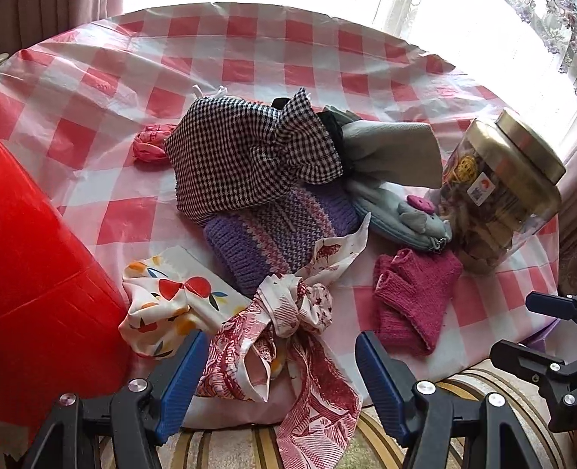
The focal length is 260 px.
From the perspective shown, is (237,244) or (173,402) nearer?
(173,402)

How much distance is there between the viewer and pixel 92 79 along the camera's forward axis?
230 mm

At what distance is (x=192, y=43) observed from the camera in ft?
1.227

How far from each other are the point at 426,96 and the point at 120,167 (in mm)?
566

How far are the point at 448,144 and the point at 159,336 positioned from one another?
1.737 ft

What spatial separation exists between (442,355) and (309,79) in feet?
1.577

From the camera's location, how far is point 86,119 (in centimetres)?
23.4

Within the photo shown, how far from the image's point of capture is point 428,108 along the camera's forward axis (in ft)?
1.442

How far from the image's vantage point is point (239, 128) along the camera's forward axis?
0.572 ft

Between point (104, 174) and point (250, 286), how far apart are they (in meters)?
0.223

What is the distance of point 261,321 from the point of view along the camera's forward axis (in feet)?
0.446

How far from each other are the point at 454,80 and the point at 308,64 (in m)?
0.356

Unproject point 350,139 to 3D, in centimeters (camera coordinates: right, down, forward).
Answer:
(5.9, -9.2, 23.8)

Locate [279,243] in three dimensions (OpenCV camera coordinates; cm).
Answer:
(-0.6, 0.6, 19.4)

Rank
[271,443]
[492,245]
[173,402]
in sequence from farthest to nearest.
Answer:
[492,245] → [271,443] → [173,402]

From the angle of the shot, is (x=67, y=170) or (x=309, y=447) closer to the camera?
(x=309, y=447)

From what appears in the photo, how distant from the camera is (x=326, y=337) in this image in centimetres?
18.3

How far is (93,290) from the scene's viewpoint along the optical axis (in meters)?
0.110

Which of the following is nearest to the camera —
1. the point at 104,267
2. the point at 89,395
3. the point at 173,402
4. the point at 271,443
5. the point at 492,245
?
the point at 173,402

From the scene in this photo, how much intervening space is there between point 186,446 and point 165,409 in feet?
0.333

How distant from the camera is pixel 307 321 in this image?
14.8 cm

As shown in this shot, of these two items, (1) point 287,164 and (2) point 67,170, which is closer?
(1) point 287,164

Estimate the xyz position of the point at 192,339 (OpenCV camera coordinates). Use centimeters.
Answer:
(-3.9, 4.2, 9.7)
